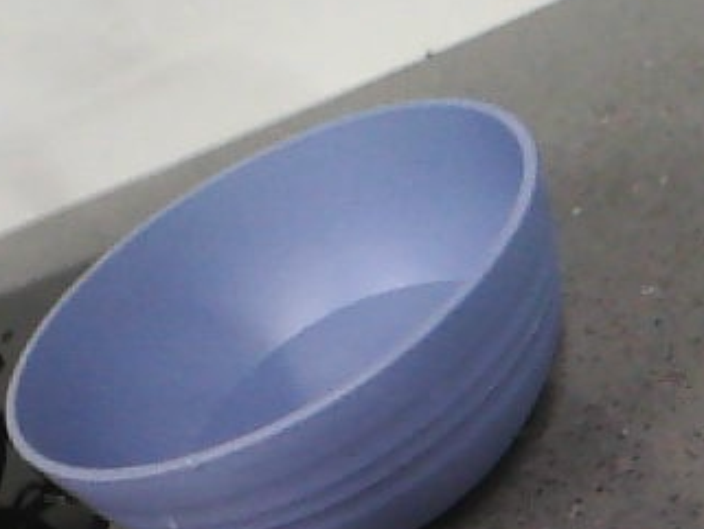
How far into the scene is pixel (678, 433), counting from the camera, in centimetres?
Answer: about 25.9 centimetres
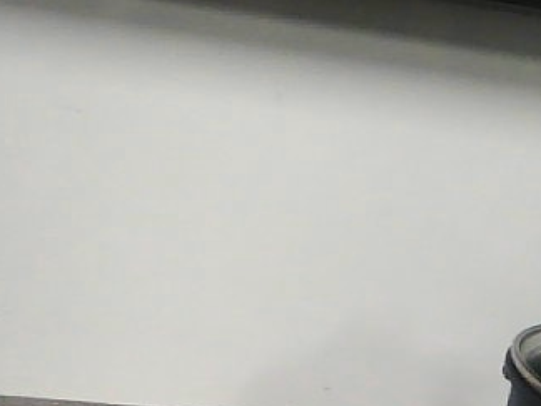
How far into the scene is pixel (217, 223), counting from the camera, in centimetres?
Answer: about 55.3 centimetres
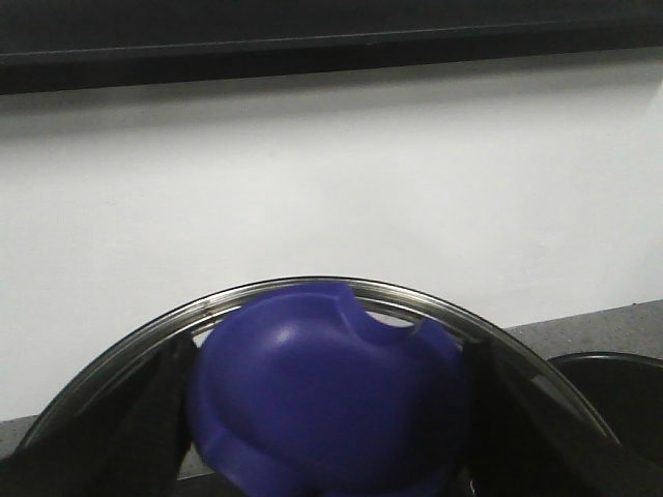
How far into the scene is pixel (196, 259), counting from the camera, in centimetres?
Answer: about 43.2 centimetres
